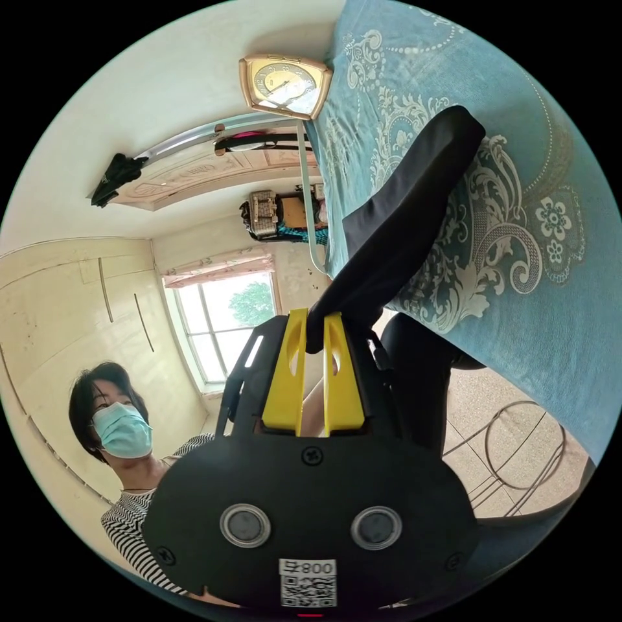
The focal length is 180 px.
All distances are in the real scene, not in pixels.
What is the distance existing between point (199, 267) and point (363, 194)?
356.6cm

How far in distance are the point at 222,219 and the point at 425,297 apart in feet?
12.051

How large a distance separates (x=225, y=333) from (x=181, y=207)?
9.470 ft

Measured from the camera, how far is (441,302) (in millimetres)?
260

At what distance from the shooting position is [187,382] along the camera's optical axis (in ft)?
12.206

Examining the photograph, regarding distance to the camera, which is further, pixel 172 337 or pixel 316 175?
pixel 172 337

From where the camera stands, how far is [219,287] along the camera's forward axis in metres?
3.554

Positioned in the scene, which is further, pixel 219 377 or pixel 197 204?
pixel 219 377

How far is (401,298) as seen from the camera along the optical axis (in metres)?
0.362

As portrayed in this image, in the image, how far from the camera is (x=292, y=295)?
3621 millimetres

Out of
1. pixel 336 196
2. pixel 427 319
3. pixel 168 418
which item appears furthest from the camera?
pixel 168 418

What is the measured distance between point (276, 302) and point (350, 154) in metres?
3.301

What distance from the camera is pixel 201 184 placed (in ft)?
5.365

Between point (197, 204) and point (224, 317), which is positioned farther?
point (224, 317)

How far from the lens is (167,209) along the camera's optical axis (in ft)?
5.847

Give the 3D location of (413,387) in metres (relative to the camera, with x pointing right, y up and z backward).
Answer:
(0.208, -0.150, -0.329)

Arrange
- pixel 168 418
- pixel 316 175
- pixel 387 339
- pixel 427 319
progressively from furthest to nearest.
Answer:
1. pixel 168 418
2. pixel 316 175
3. pixel 387 339
4. pixel 427 319

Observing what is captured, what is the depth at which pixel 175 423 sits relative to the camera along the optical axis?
2.868m

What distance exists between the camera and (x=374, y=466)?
41 millimetres

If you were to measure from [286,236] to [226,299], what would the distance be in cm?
200.9

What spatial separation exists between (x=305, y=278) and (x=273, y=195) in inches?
67.58

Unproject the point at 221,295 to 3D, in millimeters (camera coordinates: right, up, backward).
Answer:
(-1992, 441, -3621)

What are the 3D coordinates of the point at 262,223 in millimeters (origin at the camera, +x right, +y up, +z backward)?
(-703, 1246, -2216)
